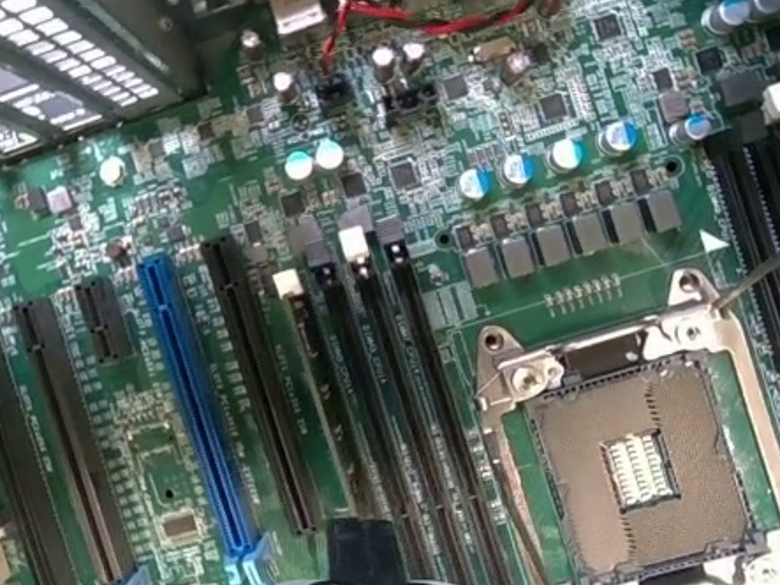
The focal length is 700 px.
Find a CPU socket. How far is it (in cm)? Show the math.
Pixel: (641, 455)
Opposite edges: (511, 520), (778, 442)
Span in the image = √((778 − 511)² + (520 − 442)²) = 278 px
Physical span ≈ 7.8 cm
Distance from the camera = focal length × physical span / span in the image = 700 × 7.8 / 278 = 19.6 cm
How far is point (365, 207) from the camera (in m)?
0.199
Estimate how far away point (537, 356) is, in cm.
19.7
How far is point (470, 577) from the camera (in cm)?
20.3
